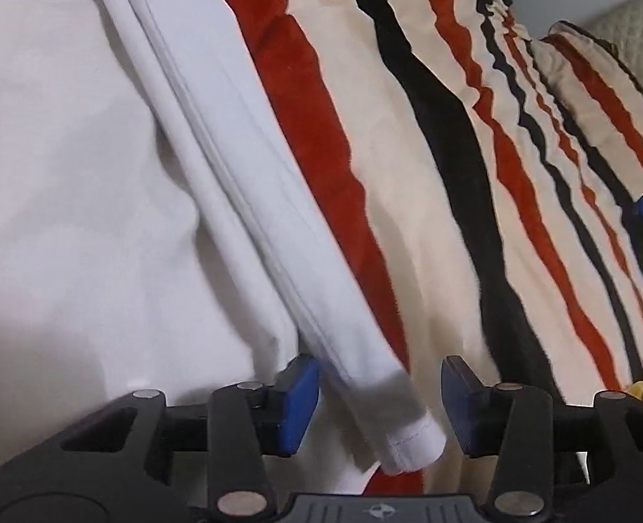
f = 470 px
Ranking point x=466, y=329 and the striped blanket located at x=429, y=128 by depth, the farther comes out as the striped blanket located at x=429, y=128.
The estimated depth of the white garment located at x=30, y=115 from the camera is one hundred seventeen millimetres.
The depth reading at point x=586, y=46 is one thousand eighty-five millimetres.
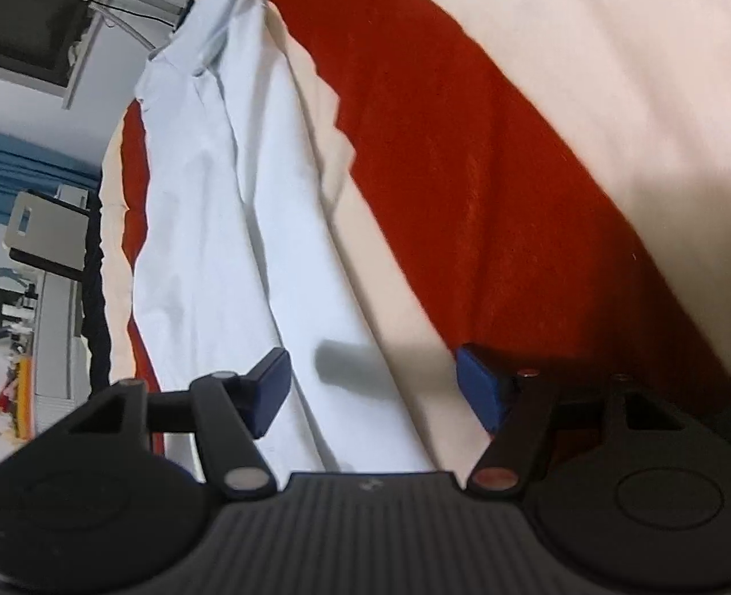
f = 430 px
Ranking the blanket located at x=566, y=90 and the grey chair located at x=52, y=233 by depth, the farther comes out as the grey chair.
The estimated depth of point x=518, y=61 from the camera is one hundred forty-four millimetres.
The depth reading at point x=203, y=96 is three hundred forty-one millimetres.
